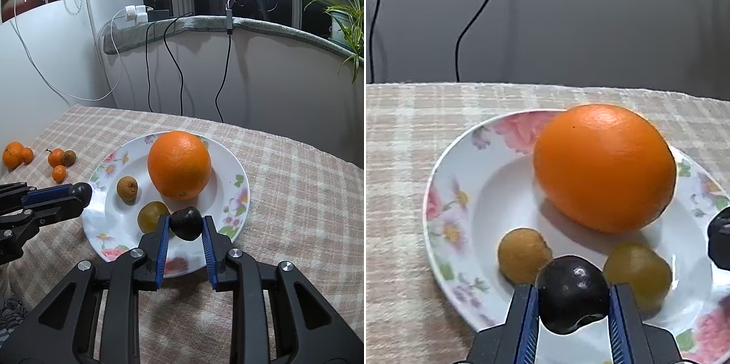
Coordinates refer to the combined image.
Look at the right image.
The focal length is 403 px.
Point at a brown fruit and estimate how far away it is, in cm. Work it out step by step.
Position in the image: (522, 255)
Edge pixels: (504, 277), (538, 233)
Apparent size = sqrt((538 - 504)**2 + (277 - 233)**2) = 56 px
Actual size ~ 2.6 cm
Depth = focal length * actual size / apparent size = 403 * 2.6 / 56 = 18.7 cm
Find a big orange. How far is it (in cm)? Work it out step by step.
Position in the image: (604, 166)
Edge pixels: (546, 123), (662, 211)
Apparent size = sqrt((662 - 546)**2 + (211 - 123)**2) = 146 px
Actual size ~ 7.4 cm
Depth = focal length * actual size / apparent size = 403 * 7.4 / 146 = 20.4 cm
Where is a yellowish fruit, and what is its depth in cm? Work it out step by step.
Position in the image: (637, 272)
Edge pixels: (612, 249), (665, 297)
Apparent size = sqrt((665 - 612)**2 + (297 - 249)**2) = 72 px
Actual size ~ 3.5 cm
Depth = focal length * actual size / apparent size = 403 * 3.5 / 72 = 19.6 cm
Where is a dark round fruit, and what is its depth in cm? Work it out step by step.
Position in the image: (572, 294)
Edge pixels: (554, 259), (584, 325)
Apparent size = sqrt((584 - 554)**2 + (325 - 259)**2) = 72 px
Actual size ~ 2.2 cm
Depth = focal length * actual size / apparent size = 403 * 2.2 / 72 = 12.3 cm
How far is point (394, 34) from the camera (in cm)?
42.3
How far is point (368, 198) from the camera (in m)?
0.203
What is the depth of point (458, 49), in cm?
46.5
